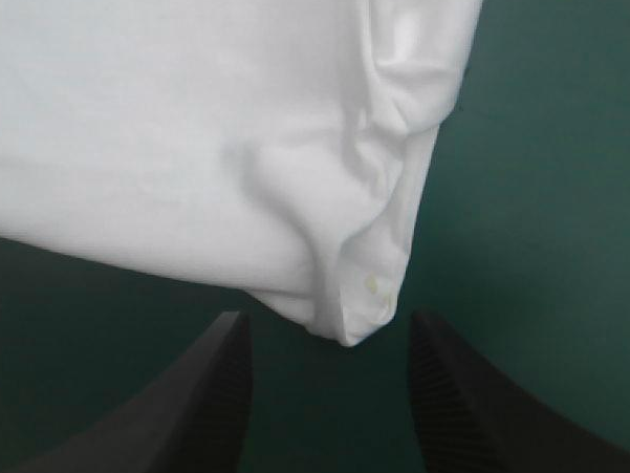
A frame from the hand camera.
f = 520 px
<question>Estimate depth: the surface at [235, 228].</question>
<answer>7.0 inches</answer>
<question>10 inches: is the surface at [592, 280] farther than that from the camera? Write 1 for yes and 0 for no.</question>
<answer>0</answer>
<question>Camera-to-surface at [160, 198] range?</question>
<answer>7.1 inches</answer>
<question>Tell me the distance from the camera to the surface at [524, 129].</question>
<answer>6.5 inches</answer>
<question>quick q: the surface at [134, 298] under 4 inches from the cam? Write 1 for yes and 0 for no.</question>
<answer>0</answer>
